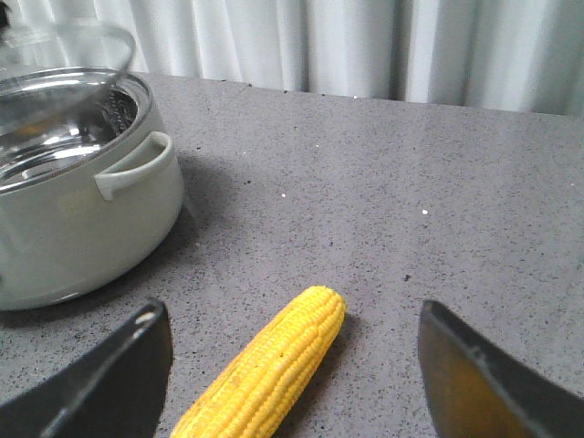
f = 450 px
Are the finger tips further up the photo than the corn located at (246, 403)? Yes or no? yes
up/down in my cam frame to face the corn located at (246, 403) down
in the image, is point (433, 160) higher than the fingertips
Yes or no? yes
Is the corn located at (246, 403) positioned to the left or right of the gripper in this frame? left
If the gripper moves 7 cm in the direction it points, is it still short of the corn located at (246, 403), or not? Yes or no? yes
